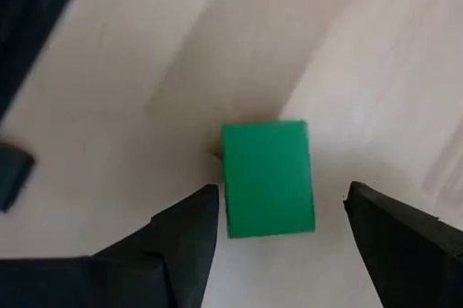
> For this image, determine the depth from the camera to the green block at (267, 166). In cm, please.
9.5 centimeters
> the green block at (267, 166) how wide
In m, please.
0.027 meters
